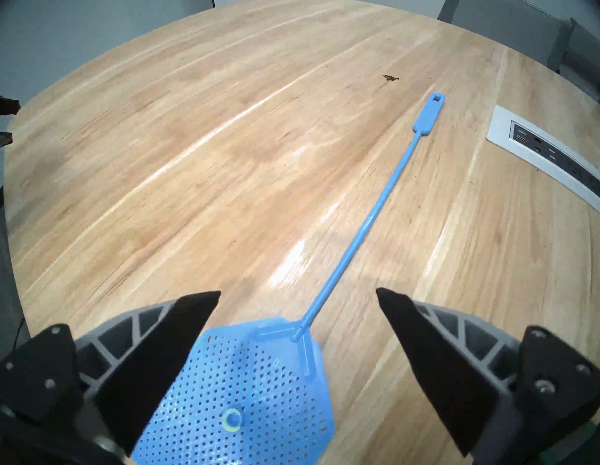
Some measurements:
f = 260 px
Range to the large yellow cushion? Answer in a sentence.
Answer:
I don't see any large yellow cushion in this image.
